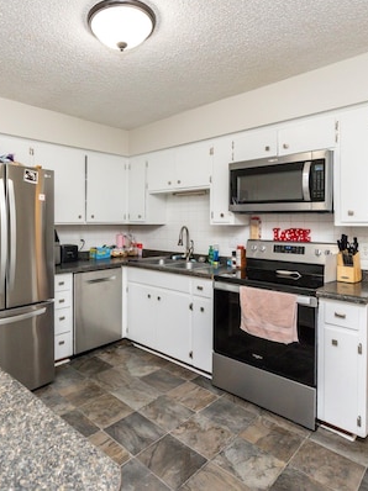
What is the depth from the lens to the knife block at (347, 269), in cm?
245.7
